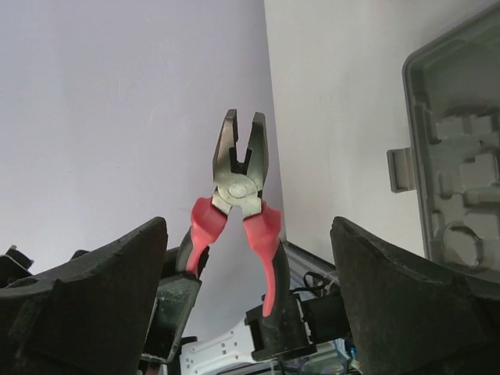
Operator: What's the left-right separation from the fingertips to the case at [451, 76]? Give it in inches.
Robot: Maybe 6.6in to the right.
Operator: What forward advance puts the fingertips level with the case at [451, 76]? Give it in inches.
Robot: Approx. 5.8in.
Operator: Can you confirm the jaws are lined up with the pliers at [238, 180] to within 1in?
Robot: Yep.
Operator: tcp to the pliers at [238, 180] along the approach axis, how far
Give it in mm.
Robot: The pliers at [238, 180] is 15mm ahead.
